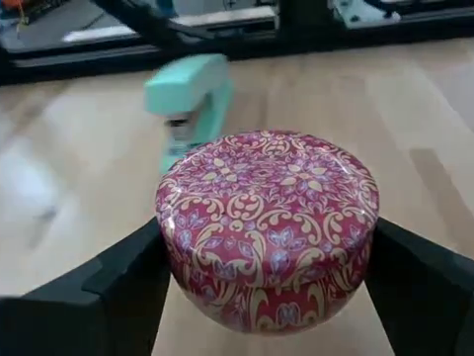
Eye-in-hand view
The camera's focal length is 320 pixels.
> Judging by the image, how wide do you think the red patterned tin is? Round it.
5 centimeters wide.
